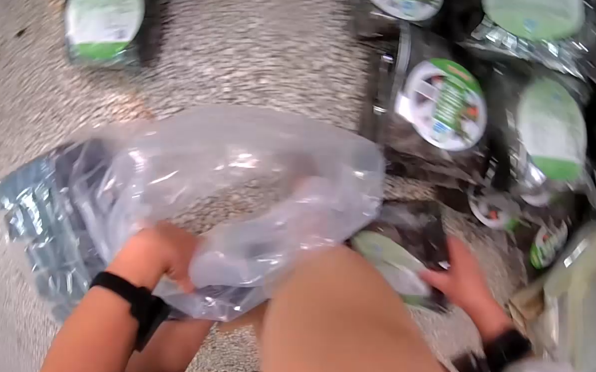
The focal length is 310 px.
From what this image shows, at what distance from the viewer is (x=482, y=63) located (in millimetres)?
400

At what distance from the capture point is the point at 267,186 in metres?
0.552

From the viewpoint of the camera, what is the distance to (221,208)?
0.561 meters

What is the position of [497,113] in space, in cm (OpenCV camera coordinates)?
(29.5, -12.1, 38.1)

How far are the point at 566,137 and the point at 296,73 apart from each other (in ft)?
1.476

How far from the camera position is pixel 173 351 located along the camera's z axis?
37.9 cm

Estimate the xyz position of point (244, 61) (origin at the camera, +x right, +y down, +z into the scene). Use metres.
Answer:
(-0.091, -0.213, 0.485)

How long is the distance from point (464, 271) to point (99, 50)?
665mm

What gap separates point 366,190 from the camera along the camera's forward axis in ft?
1.157

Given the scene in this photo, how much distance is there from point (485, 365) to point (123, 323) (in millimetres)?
447

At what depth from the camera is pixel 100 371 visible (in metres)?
0.191

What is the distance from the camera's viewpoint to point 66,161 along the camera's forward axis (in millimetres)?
351

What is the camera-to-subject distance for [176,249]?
0.353 meters

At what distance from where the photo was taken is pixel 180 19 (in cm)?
45.2

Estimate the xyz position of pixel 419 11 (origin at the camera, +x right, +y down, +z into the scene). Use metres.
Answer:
(0.185, -0.288, 0.406)
